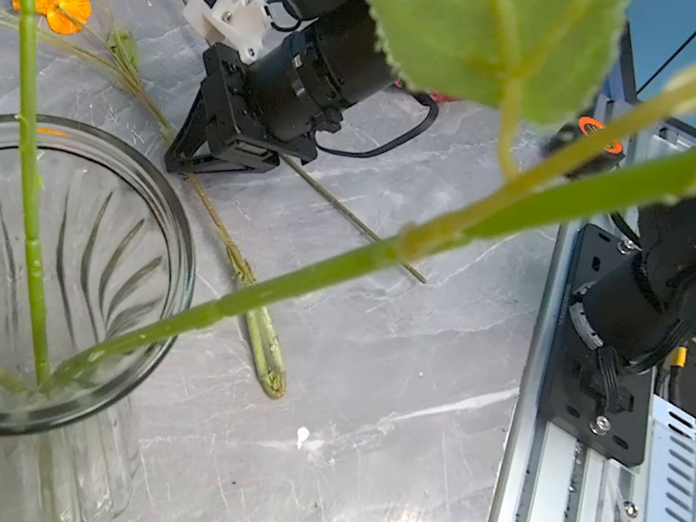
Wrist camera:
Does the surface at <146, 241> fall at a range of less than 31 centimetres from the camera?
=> yes
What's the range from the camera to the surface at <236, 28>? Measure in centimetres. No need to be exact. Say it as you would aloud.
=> forty-one centimetres
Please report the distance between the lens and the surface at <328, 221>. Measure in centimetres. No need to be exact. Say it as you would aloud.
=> forty-nine centimetres
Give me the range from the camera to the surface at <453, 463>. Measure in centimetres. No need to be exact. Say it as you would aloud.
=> forty-two centimetres
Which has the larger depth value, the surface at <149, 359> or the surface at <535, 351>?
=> the surface at <535, 351>
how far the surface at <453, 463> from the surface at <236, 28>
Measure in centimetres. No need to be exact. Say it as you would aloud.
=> thirty-two centimetres
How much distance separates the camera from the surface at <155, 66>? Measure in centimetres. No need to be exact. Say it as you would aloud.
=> fifty-one centimetres
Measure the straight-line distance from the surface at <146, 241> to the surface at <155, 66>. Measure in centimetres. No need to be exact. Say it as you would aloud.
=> thirty-nine centimetres
